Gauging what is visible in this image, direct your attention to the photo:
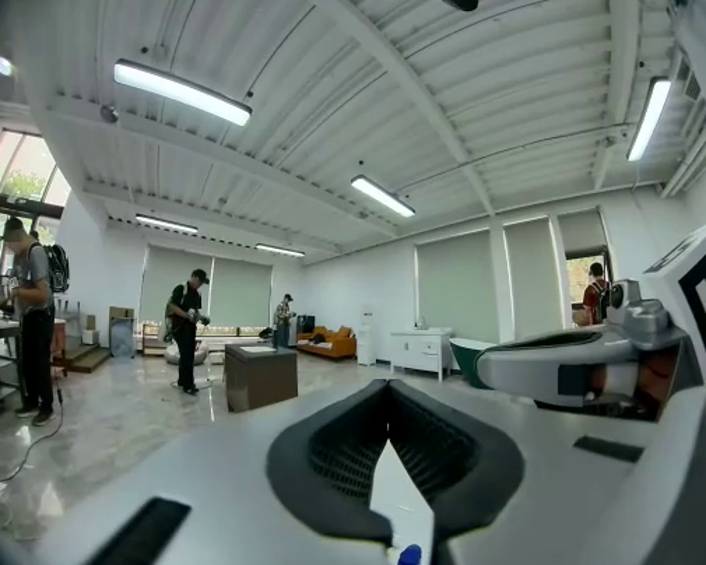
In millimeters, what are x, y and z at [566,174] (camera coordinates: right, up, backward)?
(2867, 1516, -1821)

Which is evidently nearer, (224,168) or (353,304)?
(224,168)

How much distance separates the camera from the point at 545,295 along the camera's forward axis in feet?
8.01

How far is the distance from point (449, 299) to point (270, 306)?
4.51 meters

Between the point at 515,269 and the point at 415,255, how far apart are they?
1.88 m

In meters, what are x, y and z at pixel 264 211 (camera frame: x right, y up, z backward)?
(-1.602, 1.255, -3.631)

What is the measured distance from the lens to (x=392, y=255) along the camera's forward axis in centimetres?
442.3

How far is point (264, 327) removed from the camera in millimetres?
5537

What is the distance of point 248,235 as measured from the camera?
4626mm

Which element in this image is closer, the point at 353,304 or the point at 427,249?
the point at 427,249

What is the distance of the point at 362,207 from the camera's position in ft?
11.28

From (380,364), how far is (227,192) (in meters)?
4.21

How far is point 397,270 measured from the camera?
428.9 centimetres

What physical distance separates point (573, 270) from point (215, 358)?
6.79 metres

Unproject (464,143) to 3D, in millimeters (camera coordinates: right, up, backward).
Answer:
(1172, 1531, -1841)

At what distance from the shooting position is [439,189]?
2752 mm

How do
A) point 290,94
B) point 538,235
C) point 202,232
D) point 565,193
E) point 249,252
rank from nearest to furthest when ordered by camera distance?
1. point 290,94
2. point 565,193
3. point 538,235
4. point 202,232
5. point 249,252

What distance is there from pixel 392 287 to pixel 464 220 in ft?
6.42

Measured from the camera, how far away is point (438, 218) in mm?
3504

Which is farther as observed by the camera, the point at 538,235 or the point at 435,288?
the point at 435,288

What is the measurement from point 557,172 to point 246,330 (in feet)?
22.87

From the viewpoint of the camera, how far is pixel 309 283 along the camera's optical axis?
627.2cm

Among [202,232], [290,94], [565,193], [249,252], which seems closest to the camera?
[290,94]
